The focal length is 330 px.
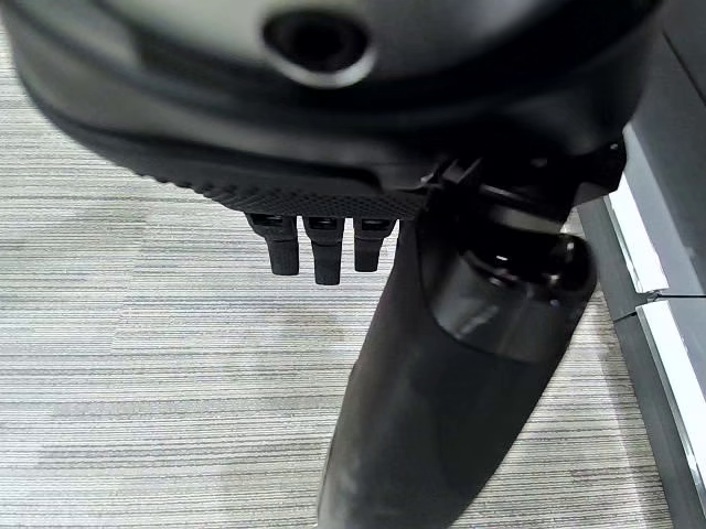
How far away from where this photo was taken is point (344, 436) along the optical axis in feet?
0.32

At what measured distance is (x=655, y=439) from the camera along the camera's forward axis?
0.59 metres

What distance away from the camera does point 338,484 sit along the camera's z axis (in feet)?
0.33

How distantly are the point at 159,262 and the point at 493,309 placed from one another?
72.8 cm

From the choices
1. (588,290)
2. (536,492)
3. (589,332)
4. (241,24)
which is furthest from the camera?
(589,332)

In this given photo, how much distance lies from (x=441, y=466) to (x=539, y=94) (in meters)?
0.08

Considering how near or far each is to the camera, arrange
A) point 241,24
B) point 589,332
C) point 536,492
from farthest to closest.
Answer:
1. point 589,332
2. point 536,492
3. point 241,24

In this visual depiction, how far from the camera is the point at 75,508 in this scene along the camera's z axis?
49.7cm

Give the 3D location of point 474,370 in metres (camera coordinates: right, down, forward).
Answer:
(0.021, 0.019, 0.066)

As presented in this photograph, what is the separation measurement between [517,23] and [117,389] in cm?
71.5

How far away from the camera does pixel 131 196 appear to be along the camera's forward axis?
0.70m

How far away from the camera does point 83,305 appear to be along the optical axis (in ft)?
1.99

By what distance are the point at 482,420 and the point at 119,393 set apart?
2.222 feet

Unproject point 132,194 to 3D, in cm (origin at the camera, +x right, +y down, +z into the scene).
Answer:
(-49.6, -17.4, 70.1)

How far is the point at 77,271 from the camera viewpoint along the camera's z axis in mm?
632

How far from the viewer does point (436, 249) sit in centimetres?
6.7

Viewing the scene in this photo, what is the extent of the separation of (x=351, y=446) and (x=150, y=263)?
2.283 feet

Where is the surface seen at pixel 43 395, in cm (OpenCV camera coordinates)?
(-54.1, 19.6, 54.9)

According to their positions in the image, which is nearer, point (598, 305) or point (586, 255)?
point (586, 255)

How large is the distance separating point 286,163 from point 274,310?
59.4 cm

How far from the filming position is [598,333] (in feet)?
2.15

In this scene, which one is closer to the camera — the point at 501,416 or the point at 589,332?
the point at 501,416

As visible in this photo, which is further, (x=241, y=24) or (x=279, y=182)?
(x=279, y=182)
